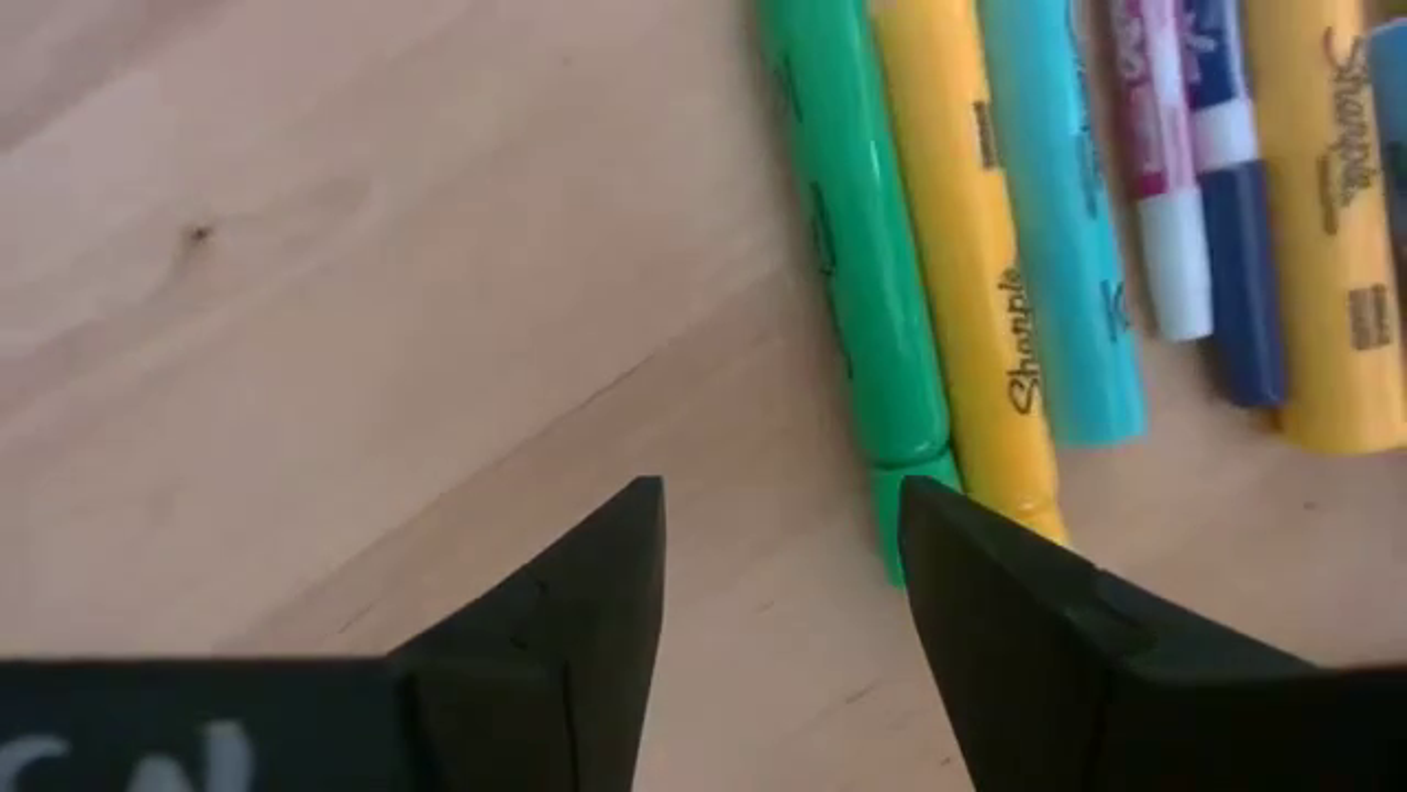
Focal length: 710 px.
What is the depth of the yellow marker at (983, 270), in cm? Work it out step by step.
Physical size: about 1.6 cm
Edge pixels: (928, 281), (1017, 264)
Size in the image = sqrt((1017 - 928)^2 + (281 - 264)^2) = 91 px
Depth = focal length * physical size / size in the image = 710 * 1.6 / 91 = 12.5 cm
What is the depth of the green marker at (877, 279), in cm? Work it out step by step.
Physical size: about 1.7 cm
Edge pixels: (828, 292), (918, 270)
Size in the image = sqrt((918 - 828)^2 + (292 - 270)^2) = 93 px
Depth = focal length * physical size / size in the image = 710 * 1.7 / 93 = 13.0 cm
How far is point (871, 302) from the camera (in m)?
0.13
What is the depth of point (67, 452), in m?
0.13
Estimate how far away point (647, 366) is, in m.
0.14
